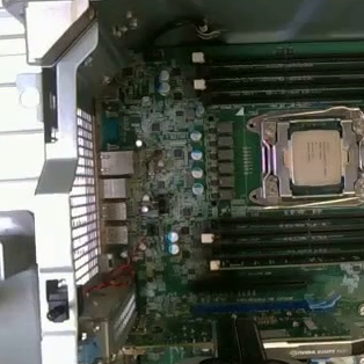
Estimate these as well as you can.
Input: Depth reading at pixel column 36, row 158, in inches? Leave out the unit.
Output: 15.2
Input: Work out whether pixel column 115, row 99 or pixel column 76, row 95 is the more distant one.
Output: pixel column 115, row 99
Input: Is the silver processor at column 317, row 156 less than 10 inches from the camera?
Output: No
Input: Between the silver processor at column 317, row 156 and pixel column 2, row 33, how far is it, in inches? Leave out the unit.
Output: 10.9
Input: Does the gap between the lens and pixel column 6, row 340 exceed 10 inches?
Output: Yes
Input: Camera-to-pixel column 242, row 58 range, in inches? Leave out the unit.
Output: 14.0
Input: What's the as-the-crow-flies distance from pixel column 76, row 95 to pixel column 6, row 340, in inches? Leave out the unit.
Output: 9.7
